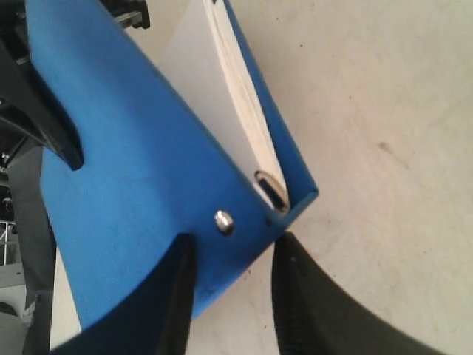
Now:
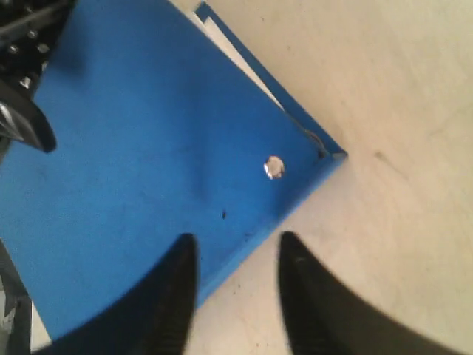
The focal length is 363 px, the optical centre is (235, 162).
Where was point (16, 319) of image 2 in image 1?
[36, 312]
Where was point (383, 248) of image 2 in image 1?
[385, 233]
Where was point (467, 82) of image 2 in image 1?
[466, 76]
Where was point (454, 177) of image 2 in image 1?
[453, 165]
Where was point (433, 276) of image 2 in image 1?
[431, 258]
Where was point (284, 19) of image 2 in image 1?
[297, 20]
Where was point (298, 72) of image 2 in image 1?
[308, 69]
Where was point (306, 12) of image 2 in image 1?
[317, 13]
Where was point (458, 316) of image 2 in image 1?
[454, 295]
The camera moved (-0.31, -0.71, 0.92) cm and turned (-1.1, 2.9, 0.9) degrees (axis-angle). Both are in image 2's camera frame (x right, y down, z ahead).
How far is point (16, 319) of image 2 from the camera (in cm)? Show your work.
Match in image 1: (36, 312)
Lens distortion: small
With the camera's turn undone = (36, 312) rotated by (1.1, -2.9, -0.9) degrees = (16, 311)
Parallax in y = 311 - 319 = -8 px, too small to triangulate
Estimated depth ~ 45.7 cm
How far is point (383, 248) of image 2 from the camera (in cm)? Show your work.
Match in image 1: (385, 233)
Lens distortion: small
With the camera's turn undone = (385, 233) rotated by (1.1, -2.9, -0.9) degrees = (364, 222)
Parallax in y = 222 - 248 = -26 px
Pixels from centre = 222 - 162 = 60 px
Depth = (focal length * move down - pixels from centre * move ahead) / parallax = (363 * (-0.71) - 60 * 0.92) / (-26) = (-257.73 - 55.2) / (-26) = -312.93 / (-26) = 12.0 cm
